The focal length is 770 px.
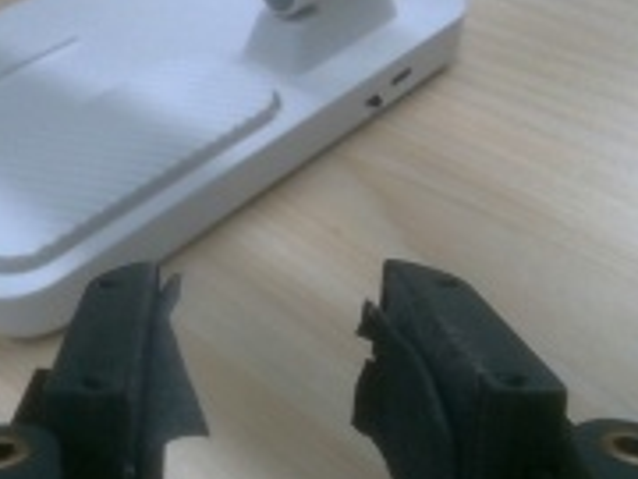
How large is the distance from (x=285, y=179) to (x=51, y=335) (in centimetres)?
7.5

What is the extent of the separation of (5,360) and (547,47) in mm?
187

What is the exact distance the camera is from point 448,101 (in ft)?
0.771

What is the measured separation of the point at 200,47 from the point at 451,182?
0.082 metres

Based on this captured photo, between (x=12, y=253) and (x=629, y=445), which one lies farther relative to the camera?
(x=12, y=253)

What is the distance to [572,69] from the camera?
0.247 metres

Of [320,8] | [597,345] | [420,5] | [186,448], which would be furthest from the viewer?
[420,5]

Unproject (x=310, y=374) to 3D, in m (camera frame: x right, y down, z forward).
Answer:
(-0.002, 0.029, 0.166)

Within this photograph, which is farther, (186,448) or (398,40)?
(398,40)

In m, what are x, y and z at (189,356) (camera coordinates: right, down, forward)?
(-0.029, 0.026, 0.168)

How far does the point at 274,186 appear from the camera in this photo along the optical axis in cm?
20.7

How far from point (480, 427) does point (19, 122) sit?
0.163 m

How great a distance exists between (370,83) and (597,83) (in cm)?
7.2

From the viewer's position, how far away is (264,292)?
7.14 inches

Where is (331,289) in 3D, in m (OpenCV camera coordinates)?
(0.002, 0.012, 0.183)

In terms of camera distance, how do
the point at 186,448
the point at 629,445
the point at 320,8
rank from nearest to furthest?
the point at 629,445 < the point at 186,448 < the point at 320,8

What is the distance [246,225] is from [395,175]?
43mm

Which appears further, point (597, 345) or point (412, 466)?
point (597, 345)

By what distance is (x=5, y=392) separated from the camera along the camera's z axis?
0.521ft

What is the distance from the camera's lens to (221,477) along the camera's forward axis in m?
0.148

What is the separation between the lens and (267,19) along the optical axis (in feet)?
0.713

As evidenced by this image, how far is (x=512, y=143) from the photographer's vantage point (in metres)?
0.223

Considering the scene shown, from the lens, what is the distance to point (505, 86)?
241 mm
